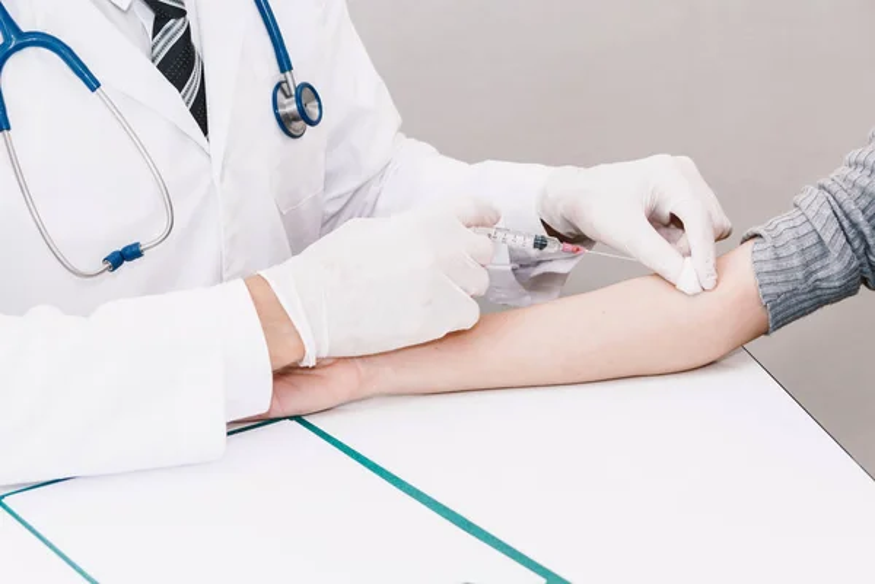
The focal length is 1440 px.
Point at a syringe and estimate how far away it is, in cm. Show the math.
Pixel: (538, 243)
Endpoints: (471, 229), (636, 260)
Size in the image = sqrt((636 - 471)^2 + (260 - 229)^2) = 168 px
Real size: about 11.6 cm
Distance = focal length * real size / size in the image = 1440 * 11.6 / 168 = 99.4 cm
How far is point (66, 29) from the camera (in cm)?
91.6
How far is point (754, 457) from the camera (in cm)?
80.6
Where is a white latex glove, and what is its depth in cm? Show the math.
Pixel: (387, 282)
Endpoints: (290, 314), (492, 244)
Size in the image = sqrt((492 - 290)^2 + (314 - 244)^2) = 214 px
Real size: about 13.2 cm
Distance = focal length * real size / size in the image = 1440 * 13.2 / 214 = 88.8 cm
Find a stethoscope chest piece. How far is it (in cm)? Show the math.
Pixel: (296, 105)
Endpoints: (288, 73), (304, 133)
Size in the image = sqrt((304 - 288)^2 + (133 - 73)^2) = 62 px
Real size: about 4.4 cm
Distance = focal length * real size / size in the image = 1440 * 4.4 / 62 = 102.2 cm
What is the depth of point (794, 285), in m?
0.930
